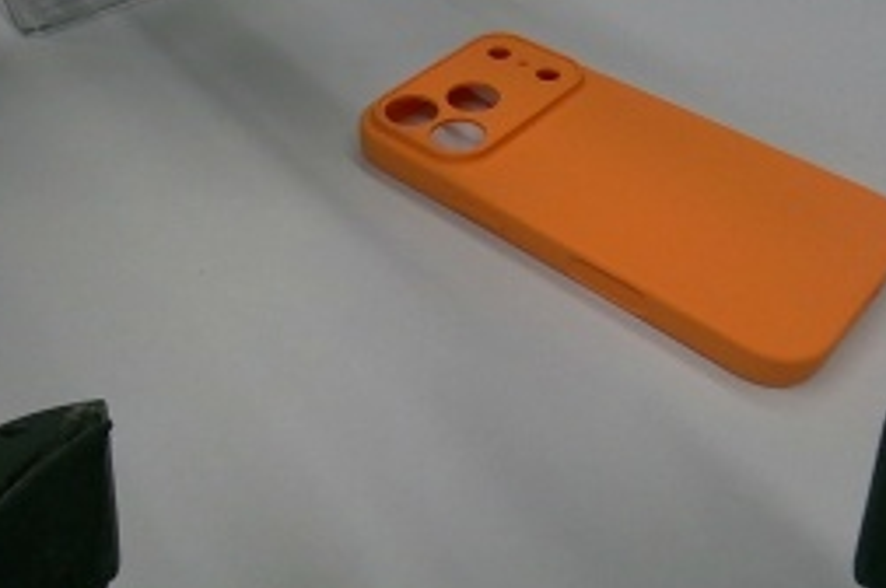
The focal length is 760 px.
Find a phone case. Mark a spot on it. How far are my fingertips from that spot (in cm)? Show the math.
Where the fingertips would meet: pixel (470, 411), depth ≈ 11.2 cm
Phone case: pixel (639, 194), depth ≈ 21.1 cm
Forward = object depth - fingertip depth = 21.1 - 11.2 = 9.9 cm
Right of the fingertips ≈ 5.5 cm
Down from the fingertips ≈ -5.4 cm
Straight-line distance = √(forward² + right² + down²) = √(9.9² + 5.5² + (-5.4)²) = 12.5 cm
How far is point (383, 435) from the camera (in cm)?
18.1
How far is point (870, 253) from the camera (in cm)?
19.4
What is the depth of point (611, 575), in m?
0.16
